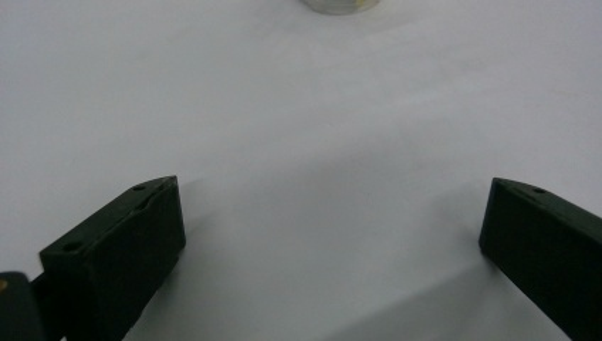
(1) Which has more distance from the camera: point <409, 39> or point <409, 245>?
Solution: point <409, 39>
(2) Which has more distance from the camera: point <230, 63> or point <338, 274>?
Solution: point <230, 63>
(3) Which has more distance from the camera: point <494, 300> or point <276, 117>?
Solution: point <276, 117>
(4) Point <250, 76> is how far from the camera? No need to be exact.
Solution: 138mm
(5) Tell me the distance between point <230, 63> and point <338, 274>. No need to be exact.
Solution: 103mm
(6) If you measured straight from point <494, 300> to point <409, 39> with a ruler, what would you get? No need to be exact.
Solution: 114mm
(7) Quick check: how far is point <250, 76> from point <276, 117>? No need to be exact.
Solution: 25mm
